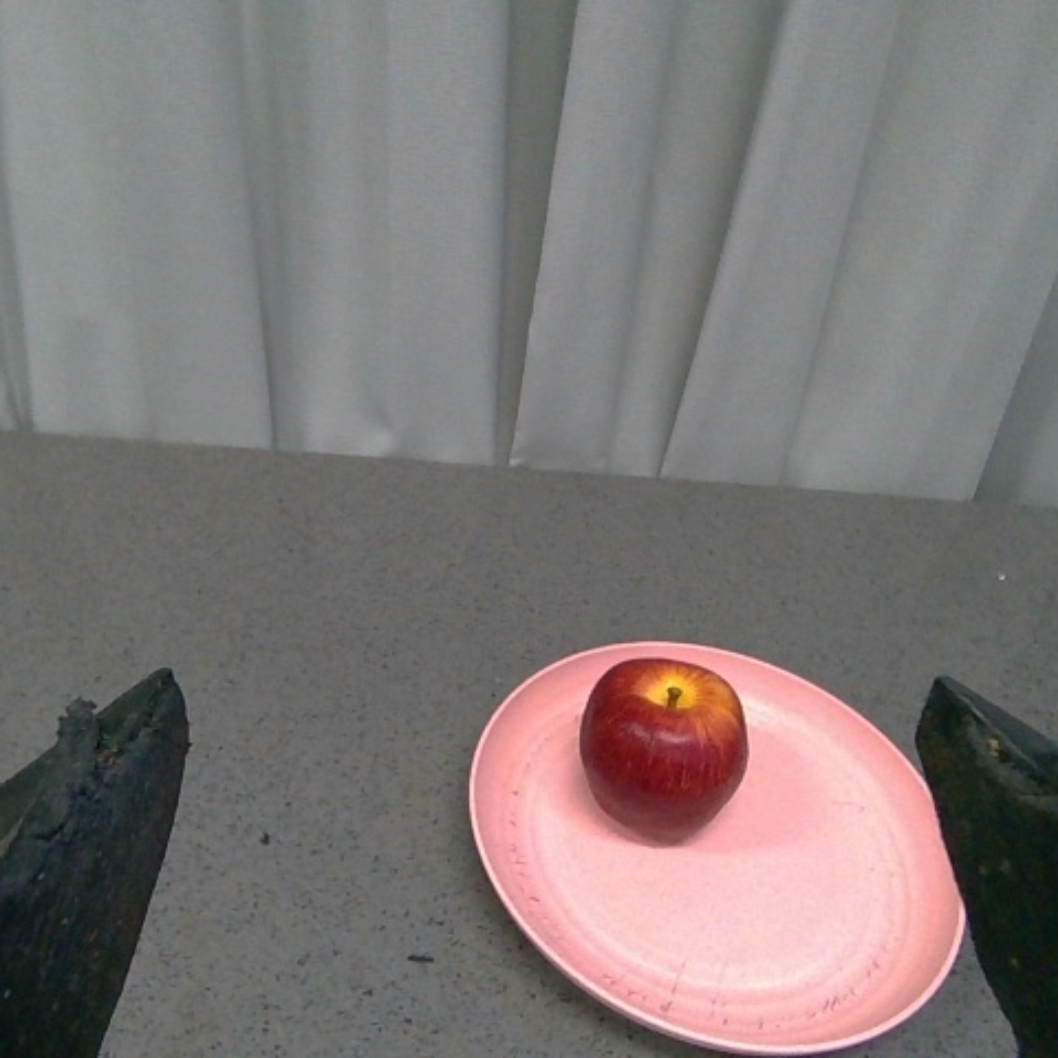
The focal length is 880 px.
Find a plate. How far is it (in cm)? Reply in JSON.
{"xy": [801, 926], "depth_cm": 38.8}
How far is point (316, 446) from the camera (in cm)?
76.4
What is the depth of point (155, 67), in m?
0.595
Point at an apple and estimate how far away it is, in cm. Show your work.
Location: (664, 737)
Edge pixels: (664, 660), (664, 840)
Size in the image = 840 - 660 = 180 px
Physical size ≈ 8.4 cm
Depth = focal length · physical size / size in the image = 880 · 8.4 / 180 = 41.1 cm
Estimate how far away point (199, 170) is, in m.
0.630
